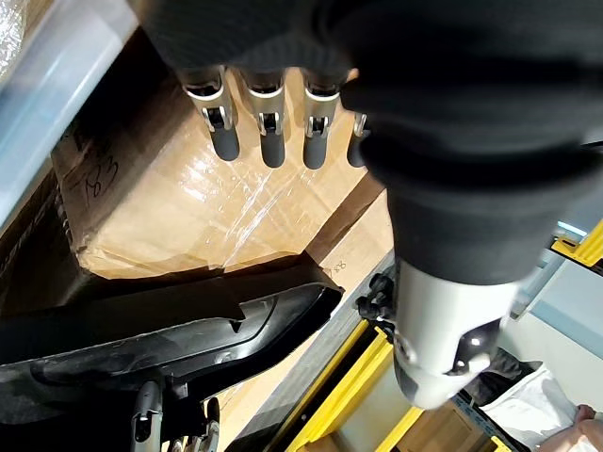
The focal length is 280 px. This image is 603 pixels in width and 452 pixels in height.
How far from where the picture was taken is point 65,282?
7.36 inches

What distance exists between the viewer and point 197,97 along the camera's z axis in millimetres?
112

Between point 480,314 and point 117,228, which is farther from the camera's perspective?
point 117,228

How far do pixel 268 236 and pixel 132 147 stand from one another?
0.123 meters

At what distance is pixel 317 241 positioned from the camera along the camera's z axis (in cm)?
34.1

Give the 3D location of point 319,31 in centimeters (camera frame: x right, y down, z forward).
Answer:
(0.2, -4.2, 6.0)

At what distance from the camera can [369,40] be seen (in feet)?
0.180

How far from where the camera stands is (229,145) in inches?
5.65

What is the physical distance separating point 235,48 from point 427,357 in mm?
102

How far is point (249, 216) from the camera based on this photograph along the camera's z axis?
0.232 m

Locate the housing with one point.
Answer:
(187, 338)

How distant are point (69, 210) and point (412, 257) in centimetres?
22.3

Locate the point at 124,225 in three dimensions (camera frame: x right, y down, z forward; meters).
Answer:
(-0.114, -0.005, 0.177)

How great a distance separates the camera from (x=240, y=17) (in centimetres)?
6.4

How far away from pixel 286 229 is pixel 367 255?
0.578 feet

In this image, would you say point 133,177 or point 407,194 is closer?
point 407,194

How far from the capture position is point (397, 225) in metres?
0.075

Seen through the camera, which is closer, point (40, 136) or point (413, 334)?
point (413, 334)
